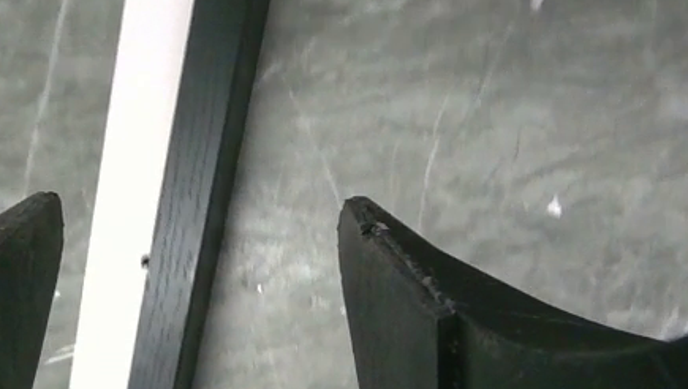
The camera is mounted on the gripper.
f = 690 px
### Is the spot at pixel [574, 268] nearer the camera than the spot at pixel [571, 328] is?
Nope

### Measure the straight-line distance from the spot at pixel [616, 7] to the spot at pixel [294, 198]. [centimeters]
11.7 centimetres

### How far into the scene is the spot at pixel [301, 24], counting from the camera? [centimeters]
22.6 centimetres

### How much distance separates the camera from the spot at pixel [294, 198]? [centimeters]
24.5 centimetres

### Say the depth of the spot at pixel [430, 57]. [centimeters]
22.4 centimetres

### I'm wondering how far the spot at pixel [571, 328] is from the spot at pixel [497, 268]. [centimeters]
16.1 centimetres

